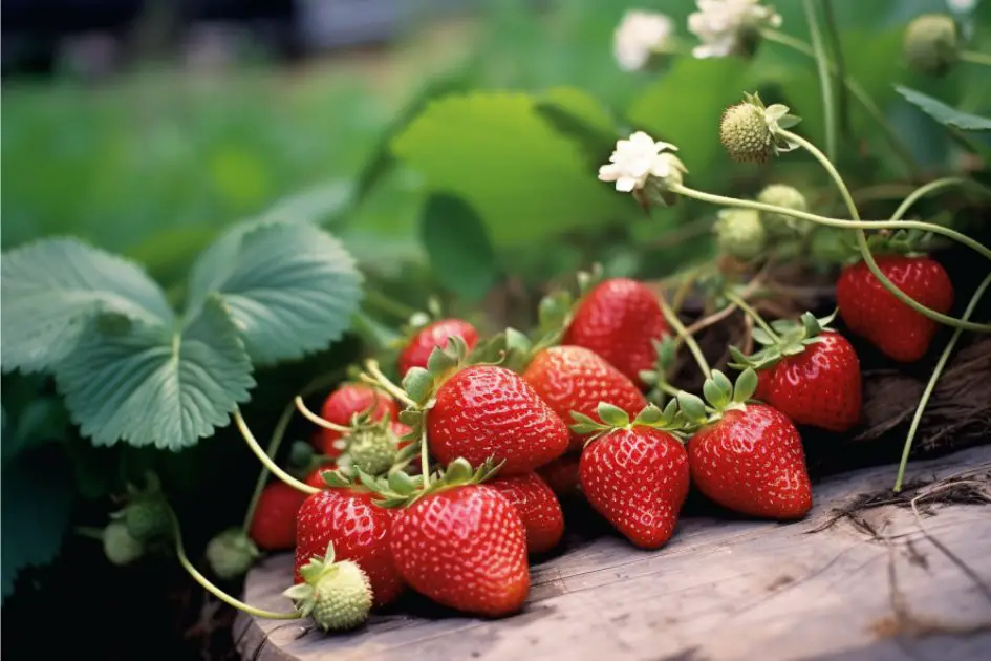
far object the strawberry leaf at (156, 379) vs the green unripe strawberry at (332, 593): The strawberry leaf
the strawberry stem at (867, 249) depth estimate: 17 in
length (the cluster of strawberries at (591, 456)): 8 in
the single large strawberry at (464, 550) distance from the strawberry leaf at (156, 379): 5 in
distance from the cluster of strawberries at (591, 456) to the green unripe strawberry at (332, 593): 3 in
